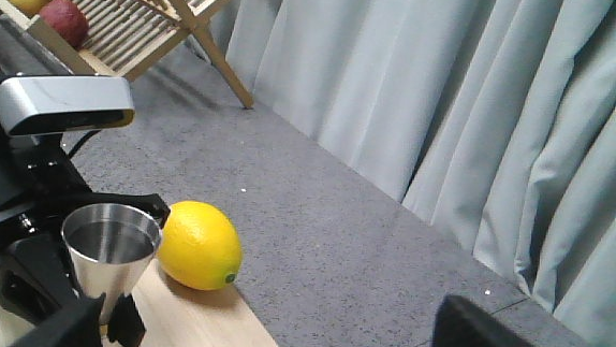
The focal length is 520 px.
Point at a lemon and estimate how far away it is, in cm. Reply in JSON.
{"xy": [200, 251], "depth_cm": 40.1}
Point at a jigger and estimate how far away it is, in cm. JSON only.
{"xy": [112, 239], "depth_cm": 26.8}
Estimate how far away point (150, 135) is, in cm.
71.8
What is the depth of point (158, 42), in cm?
74.7
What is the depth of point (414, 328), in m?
0.500
